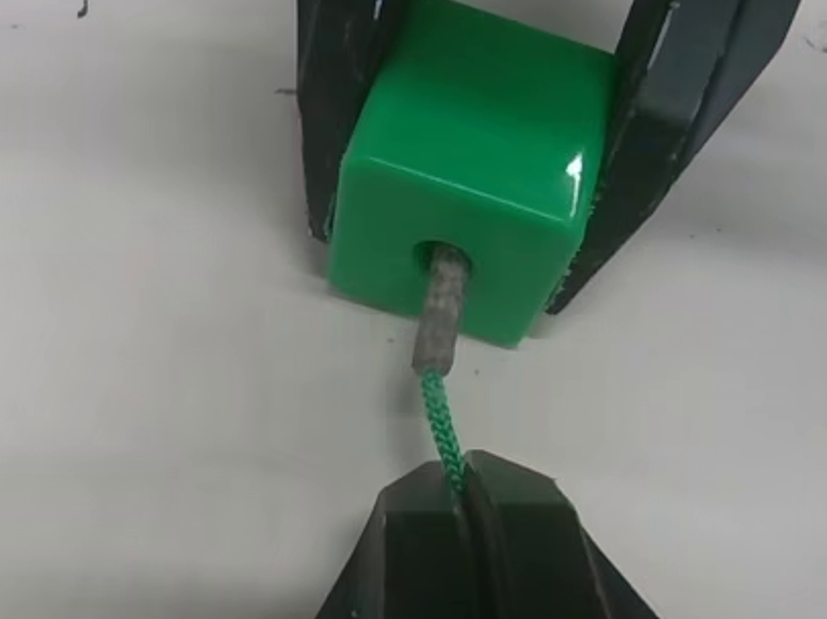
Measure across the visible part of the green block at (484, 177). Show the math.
Real size ≈ 2.8 cm
Edges: (354, 133), (588, 212)
Size in the image = sqrt((588 - 354)^2 + (212 - 133)^2) = 247 px
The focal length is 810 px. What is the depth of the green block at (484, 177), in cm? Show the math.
Distance from the camera = focal length * real size / size in the image = 810 * 2.8 / 247 = 9.2 cm
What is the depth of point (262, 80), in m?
0.13
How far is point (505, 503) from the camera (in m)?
0.08
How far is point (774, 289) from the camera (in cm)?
12.0
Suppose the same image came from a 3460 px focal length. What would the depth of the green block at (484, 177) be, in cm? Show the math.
Distance from the camera = focal length * real size / size in the image = 3460 * 2.8 / 247 = 39.2 cm
